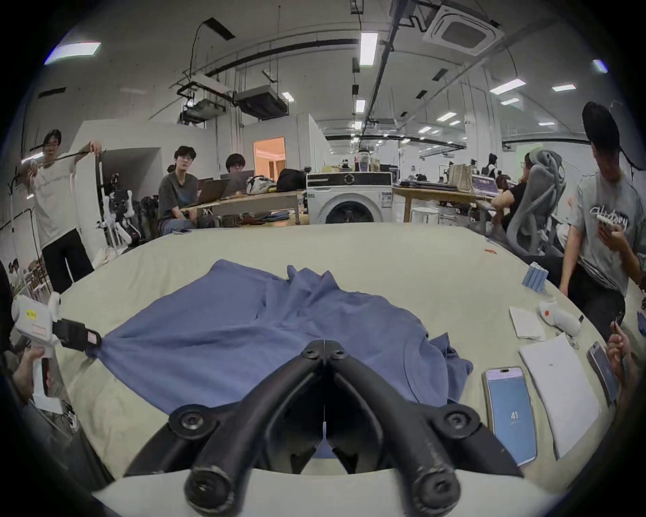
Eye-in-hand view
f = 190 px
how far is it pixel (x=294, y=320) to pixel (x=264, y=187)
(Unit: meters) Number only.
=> 1.27
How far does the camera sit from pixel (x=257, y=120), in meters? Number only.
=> 5.07
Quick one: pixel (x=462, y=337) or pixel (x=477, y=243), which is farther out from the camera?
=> pixel (x=477, y=243)
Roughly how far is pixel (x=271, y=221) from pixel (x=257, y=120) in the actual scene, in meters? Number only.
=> 5.53
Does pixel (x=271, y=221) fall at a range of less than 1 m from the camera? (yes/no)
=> No
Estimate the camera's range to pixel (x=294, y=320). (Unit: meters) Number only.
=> 0.30
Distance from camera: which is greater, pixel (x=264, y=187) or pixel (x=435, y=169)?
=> pixel (x=435, y=169)
